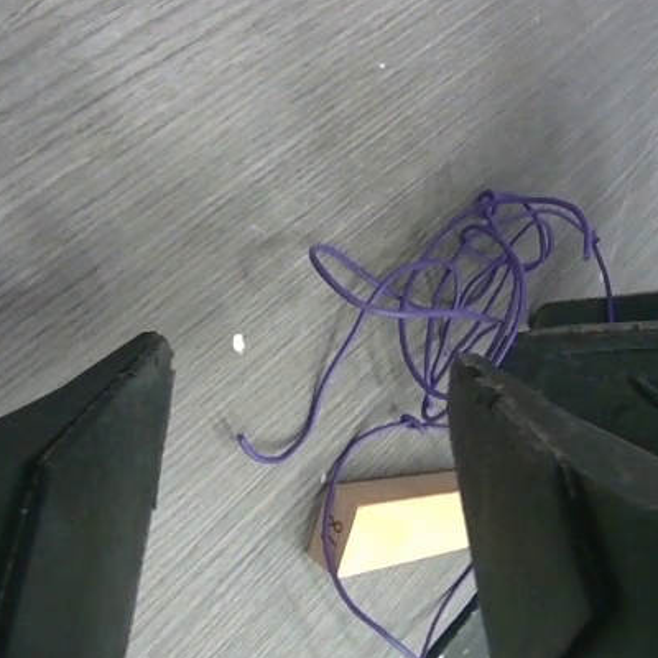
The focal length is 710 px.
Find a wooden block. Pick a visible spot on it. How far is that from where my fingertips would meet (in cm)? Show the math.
Where the fingertips would meet: pixel (305, 359), depth ≈ 14.9 cm
Wooden block: pixel (395, 523), depth ≈ 22.6 cm
Forward = object depth − fingertip depth = 22.6 − 14.9 = 7.7 cm
Right of the fingertips ≈ 2.7 cm
Down from the fingertips ≈ 6.2 cm
Straight-line distance = √(forward² + right² + down²) = √(7.7² + 2.7² + 6.2²) = 10.2 cm
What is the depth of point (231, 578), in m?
0.205
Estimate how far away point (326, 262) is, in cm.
19.5
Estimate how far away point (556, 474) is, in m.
0.081
